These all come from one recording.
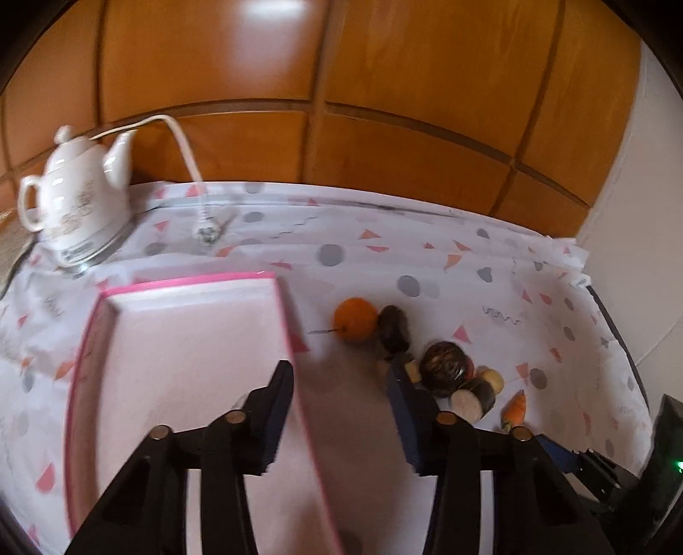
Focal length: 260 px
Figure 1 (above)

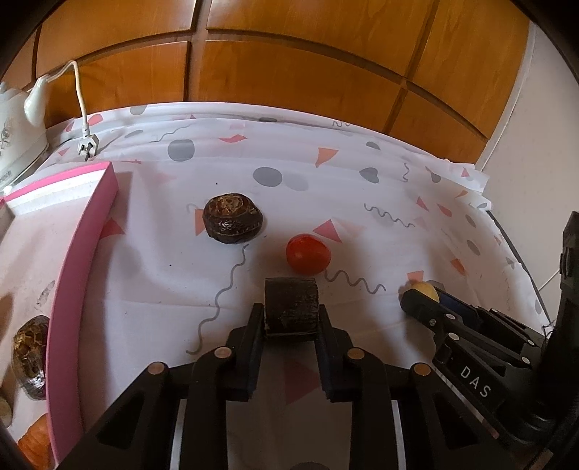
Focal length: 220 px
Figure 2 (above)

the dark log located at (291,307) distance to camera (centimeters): 10
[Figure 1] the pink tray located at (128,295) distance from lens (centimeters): 20
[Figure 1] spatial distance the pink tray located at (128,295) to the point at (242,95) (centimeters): 30
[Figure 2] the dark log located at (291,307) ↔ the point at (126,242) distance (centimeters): 12
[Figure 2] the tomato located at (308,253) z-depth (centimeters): 14
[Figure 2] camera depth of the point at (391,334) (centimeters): 13
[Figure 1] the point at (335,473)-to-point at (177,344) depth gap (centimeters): 4
